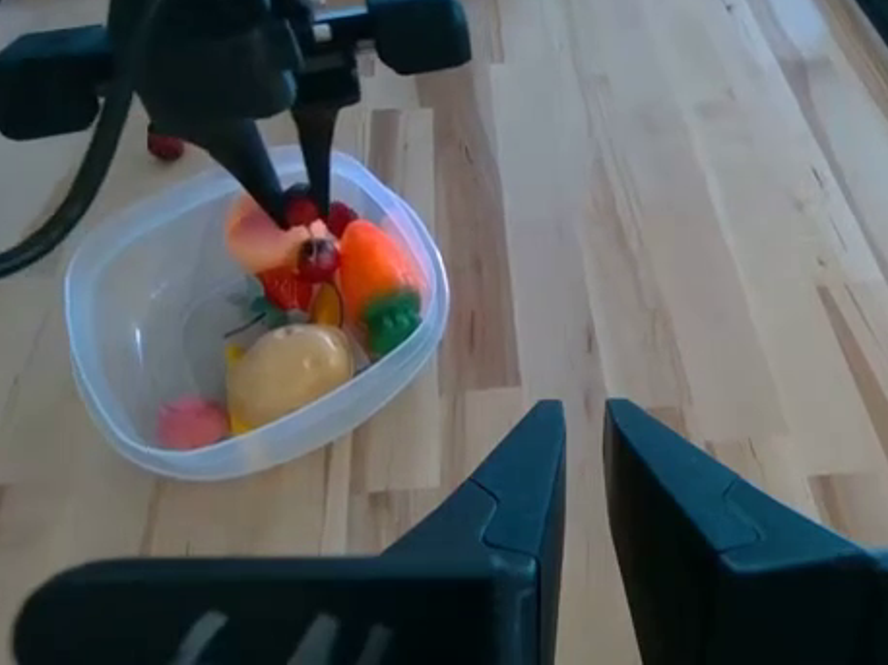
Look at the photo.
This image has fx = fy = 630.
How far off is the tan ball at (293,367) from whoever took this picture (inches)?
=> I'd say 11.3 in.
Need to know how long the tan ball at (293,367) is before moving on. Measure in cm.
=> Roughly 5.9 cm at its longest.
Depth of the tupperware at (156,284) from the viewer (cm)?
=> 34.5 cm from the camera.
